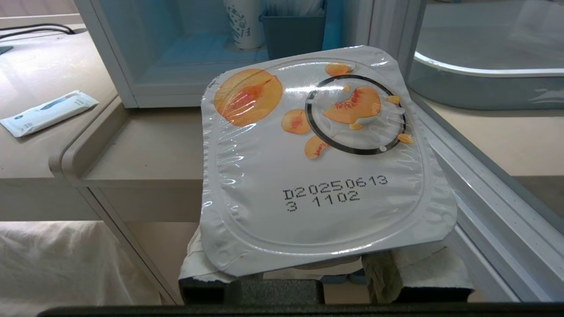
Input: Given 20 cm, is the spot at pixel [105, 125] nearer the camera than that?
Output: nope
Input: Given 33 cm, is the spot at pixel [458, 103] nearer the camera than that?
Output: nope
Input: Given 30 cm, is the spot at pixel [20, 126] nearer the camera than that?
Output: nope
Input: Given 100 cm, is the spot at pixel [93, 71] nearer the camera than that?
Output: yep
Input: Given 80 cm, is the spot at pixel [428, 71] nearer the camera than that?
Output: yep
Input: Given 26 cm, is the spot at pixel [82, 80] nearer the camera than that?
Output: nope
